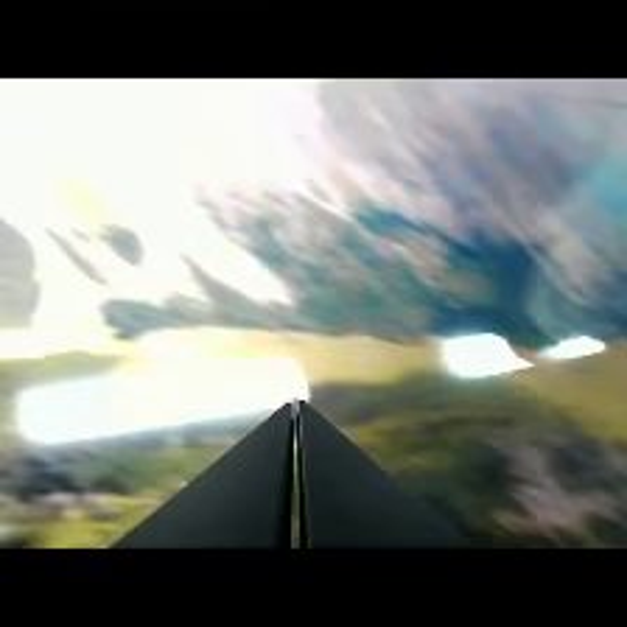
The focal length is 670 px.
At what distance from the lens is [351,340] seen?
597 mm

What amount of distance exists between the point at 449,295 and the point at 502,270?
9.1 cm

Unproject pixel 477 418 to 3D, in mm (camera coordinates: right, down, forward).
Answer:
(176, 90, 641)

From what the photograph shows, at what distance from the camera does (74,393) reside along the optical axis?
1.521ft

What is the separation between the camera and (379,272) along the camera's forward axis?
63.8cm

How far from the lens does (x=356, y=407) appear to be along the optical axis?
0.58m

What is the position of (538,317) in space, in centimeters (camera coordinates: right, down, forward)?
(26.9, -0.7, 73.3)

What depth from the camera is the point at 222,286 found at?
21.72 inches

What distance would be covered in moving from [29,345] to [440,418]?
0.36 meters

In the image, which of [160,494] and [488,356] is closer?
[160,494]

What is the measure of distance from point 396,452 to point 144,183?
12.16 inches

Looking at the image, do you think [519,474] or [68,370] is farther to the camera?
[519,474]

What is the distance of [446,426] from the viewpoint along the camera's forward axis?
2.031ft

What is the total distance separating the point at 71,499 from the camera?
1.451ft

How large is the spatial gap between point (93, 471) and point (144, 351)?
0.309 ft

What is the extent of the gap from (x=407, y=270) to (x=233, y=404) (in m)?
0.24

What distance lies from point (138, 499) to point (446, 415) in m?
0.30

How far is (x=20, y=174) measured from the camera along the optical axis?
0.49m

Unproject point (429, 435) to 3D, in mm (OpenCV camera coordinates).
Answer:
(124, 100, 606)

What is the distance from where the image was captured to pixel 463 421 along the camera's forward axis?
0.63 meters

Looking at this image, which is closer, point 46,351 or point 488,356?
point 46,351
